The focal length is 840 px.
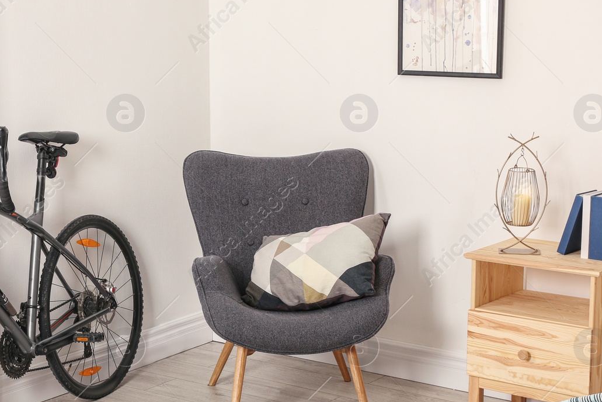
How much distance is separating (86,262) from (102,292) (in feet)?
0.64

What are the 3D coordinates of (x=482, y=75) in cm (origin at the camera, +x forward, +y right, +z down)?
(318, 67, -46)

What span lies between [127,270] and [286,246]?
2.63 feet

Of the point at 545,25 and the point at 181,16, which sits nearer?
the point at 545,25

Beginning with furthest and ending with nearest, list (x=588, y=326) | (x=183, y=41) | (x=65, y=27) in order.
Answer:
(x=183, y=41) → (x=65, y=27) → (x=588, y=326)

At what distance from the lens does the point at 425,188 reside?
338 cm

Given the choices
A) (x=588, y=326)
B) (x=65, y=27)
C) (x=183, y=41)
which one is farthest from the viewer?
(x=183, y=41)

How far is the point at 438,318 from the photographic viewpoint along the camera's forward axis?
11.2 ft

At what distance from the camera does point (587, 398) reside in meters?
1.74

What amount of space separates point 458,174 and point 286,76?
0.88 metres

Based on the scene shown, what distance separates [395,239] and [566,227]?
0.78m

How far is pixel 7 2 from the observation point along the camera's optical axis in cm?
295

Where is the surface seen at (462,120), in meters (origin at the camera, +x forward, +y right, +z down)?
(3.26, 0.61, -0.31)

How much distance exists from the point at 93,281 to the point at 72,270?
0.11 meters

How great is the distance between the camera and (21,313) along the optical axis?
2.90 m

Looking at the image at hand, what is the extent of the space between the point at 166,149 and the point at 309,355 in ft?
3.62

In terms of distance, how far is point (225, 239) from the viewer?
3271 mm

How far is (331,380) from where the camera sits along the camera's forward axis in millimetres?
3438

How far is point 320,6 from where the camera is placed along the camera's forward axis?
11.6 ft

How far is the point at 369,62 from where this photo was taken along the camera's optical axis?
3.45 m

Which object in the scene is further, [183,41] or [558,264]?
[183,41]

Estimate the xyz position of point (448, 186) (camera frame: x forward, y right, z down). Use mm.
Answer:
(3323, 573, -57)

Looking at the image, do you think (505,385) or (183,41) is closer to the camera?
(505,385)
